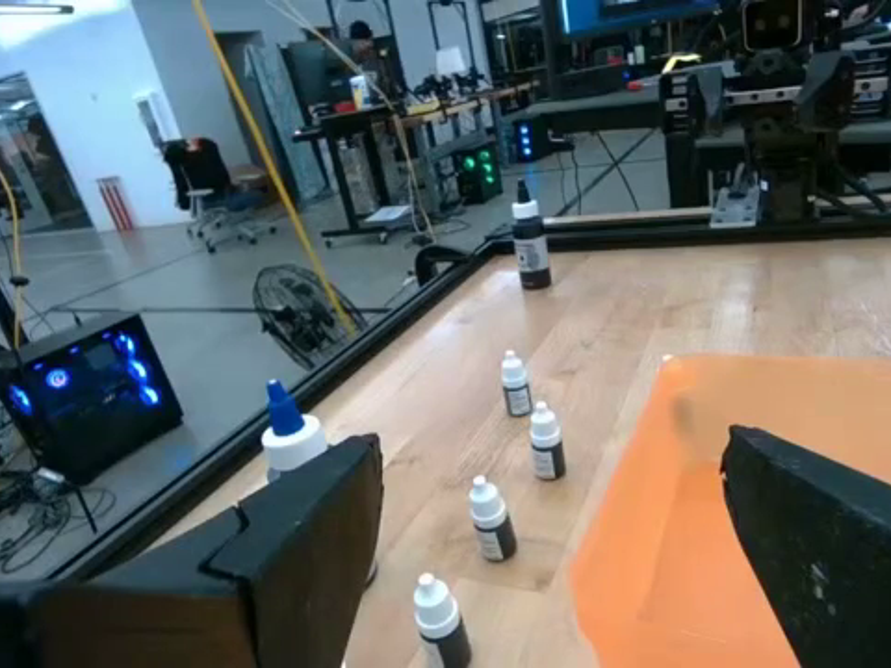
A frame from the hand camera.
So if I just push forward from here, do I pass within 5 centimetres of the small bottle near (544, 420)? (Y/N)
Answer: N
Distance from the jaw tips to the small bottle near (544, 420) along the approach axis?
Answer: About 22.2 centimetres, forward only.
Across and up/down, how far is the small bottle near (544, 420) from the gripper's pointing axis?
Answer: Move the gripper 1.9 centimetres right and 11.1 centimetres down.
